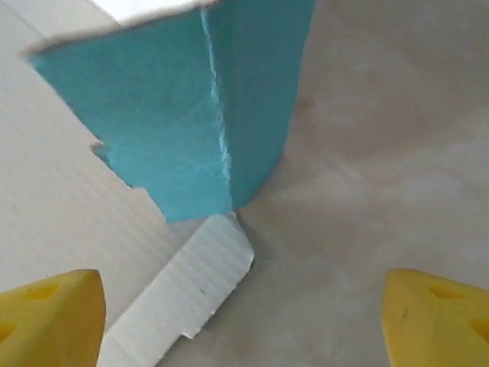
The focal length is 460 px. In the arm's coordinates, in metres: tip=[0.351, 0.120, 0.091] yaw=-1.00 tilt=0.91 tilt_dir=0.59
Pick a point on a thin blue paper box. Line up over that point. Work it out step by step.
Thin blue paper box: pixel (166, 78)
Spot straight below the gripper: (248, 315)
Offset right in the picture ≈ -0.013 m
Offset up in the picture ≈ 0.032 m
Picture right, in the arm's axes = (cos(yaw), sin(yaw)) = (cos(-1.00), sin(-1.00)) = (0.540, -0.841)
Picture up, in the arm's axes = (-sin(yaw), cos(yaw)) = (0.841, 0.540)
Move = offset right × picture right + offset up × picture up = -0.013 × (0.540, -0.841) + 0.032 × (0.841, 0.540) = (0.020, 0.028) m
Target = tip + move = (0.351, 0.120) + (0.020, 0.028) = (0.371, 0.148) m
Length of the move = √(0.020² + 0.028²) = 0.034 m
Lined up to begin with (within 0.02 m)? 0.034 ≥ 0.02, so no
